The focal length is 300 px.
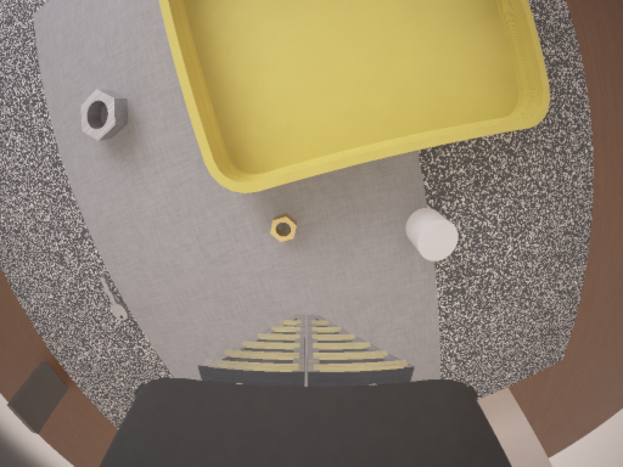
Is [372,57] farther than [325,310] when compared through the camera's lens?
No

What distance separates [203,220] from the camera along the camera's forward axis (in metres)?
0.207

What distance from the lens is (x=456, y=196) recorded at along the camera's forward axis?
202 mm

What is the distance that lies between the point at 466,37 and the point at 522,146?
0.093 m

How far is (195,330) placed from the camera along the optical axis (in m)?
0.243

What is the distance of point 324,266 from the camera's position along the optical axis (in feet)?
0.722

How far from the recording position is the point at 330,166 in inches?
6.34

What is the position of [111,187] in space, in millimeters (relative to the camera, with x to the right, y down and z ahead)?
(-155, -35, 196)

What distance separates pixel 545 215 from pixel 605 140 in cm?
164.8

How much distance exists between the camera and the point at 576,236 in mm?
214

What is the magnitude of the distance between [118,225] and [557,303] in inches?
16.81

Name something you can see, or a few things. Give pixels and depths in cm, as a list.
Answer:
- tray (348, 80): 17.1 cm
- key (116, 305): 23.2 cm
- cap (431, 234): 18.2 cm
- nut (279, 232): 20.6 cm

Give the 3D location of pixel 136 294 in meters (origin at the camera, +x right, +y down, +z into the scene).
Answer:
(-0.153, 0.054, 0.230)

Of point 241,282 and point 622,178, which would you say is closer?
point 241,282

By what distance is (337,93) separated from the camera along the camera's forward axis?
0.174m

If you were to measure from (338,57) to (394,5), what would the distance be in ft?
0.180

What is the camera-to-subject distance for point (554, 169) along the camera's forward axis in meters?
0.192

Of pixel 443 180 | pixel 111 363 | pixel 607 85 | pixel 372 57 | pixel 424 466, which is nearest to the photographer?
pixel 424 466
